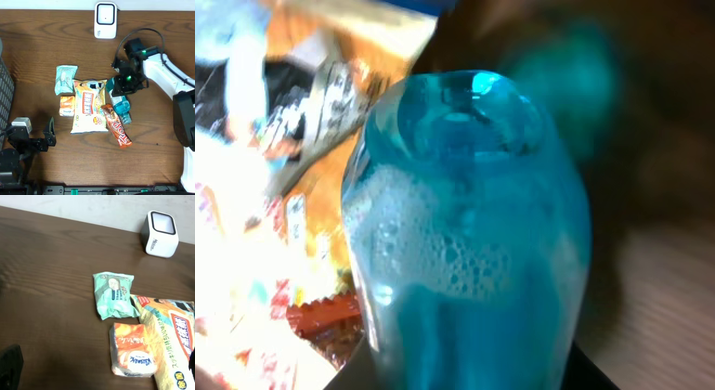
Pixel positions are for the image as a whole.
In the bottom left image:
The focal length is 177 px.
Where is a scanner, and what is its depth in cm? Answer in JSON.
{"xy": [161, 232], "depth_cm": 46.2}
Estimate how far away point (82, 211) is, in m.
0.532
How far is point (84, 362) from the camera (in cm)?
23.2
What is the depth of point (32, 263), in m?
0.349
